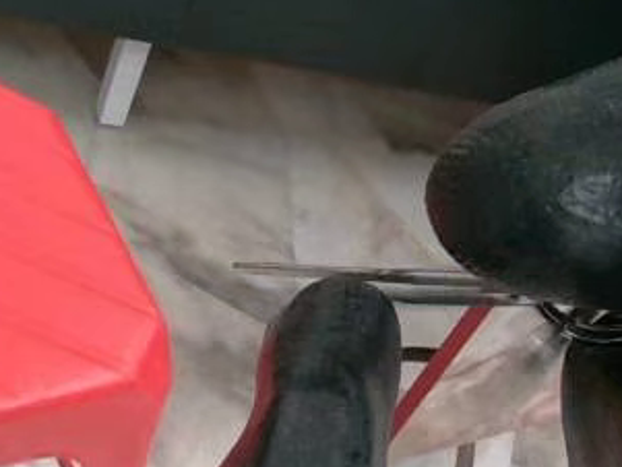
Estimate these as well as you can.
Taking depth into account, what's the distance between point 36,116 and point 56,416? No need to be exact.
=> 25 cm.
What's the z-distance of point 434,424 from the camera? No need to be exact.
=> 78 cm.
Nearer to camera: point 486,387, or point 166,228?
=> Point 486,387.
